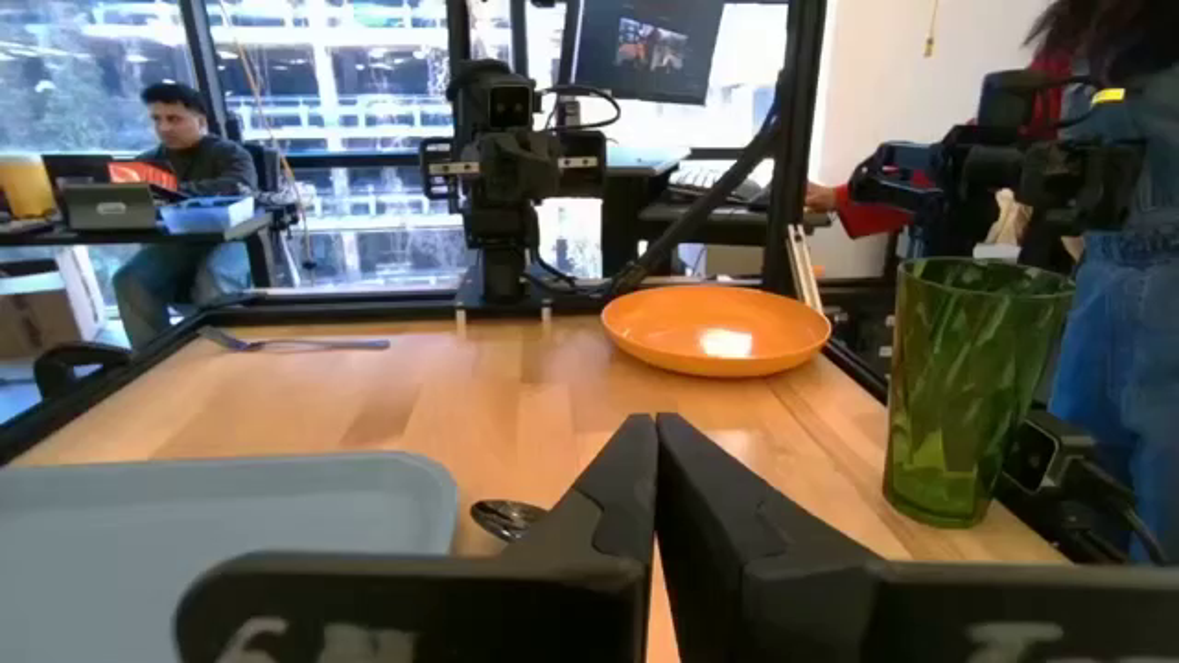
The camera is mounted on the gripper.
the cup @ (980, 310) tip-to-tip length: 16.9 centimeters
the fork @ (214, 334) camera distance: 71.0 centimeters
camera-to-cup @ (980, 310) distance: 33.1 centimeters
